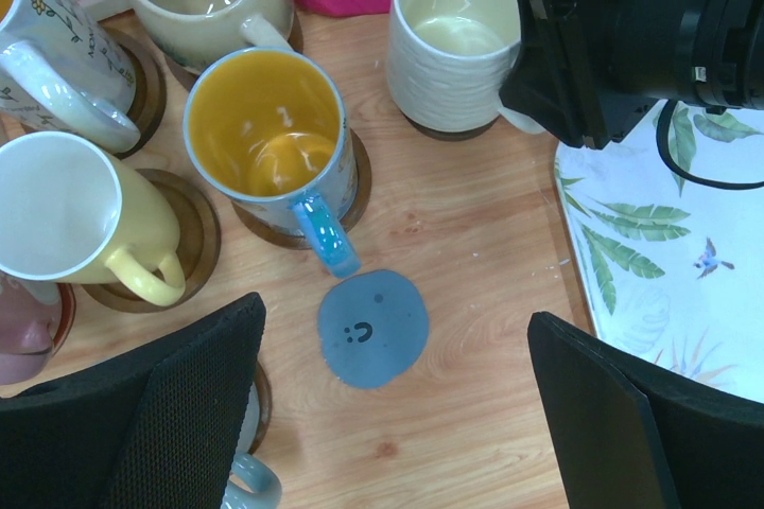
Input: Which one, the pink mug at <6, 315> or the grey-blue coaster at <371, 313>, is farther from the gripper's fingertips?
Output: the pink mug
Input: Is the dark coaster at <200, 228> located right or left of the gripper in the camera view?
Output: left
Input: Moving the gripper left: does that take it away from the yellow mug at <72, 222>? Reply YES or NO.
Output: NO
Input: To get to the yellow mug at <72, 222>, does the grey-blue coaster at <371, 313> need to travel up or down in the frame?
Output: up
Input: Tell me whether the pink mug at <6, 315> needs to go down or up in the image to reach the dark coaster at <200, 228>.
Output: up
Input: Moving 6.8 cm along the pointing direction, do the gripper's fingertips overshoot the dark coaster at <200, 228>? Reply YES or NO.
Output: NO
